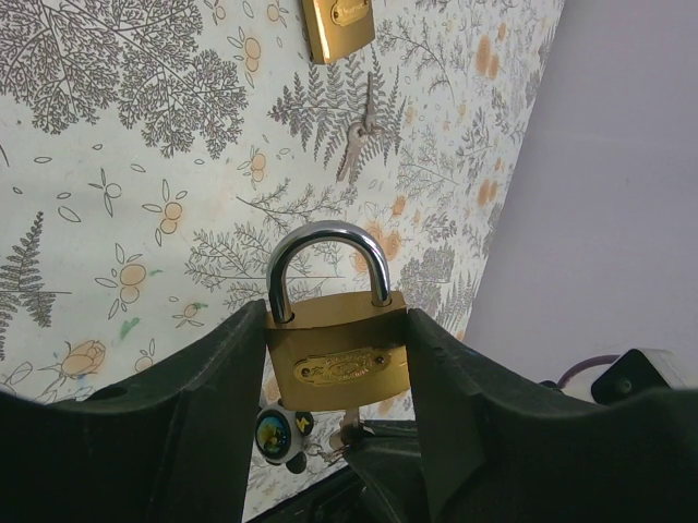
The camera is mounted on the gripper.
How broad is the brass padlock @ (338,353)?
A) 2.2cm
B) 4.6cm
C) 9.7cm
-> B
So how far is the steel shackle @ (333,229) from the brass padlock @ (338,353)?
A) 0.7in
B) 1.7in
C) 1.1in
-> B
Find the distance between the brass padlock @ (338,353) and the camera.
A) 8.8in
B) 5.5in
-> B
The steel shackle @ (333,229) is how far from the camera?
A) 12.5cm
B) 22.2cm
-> A
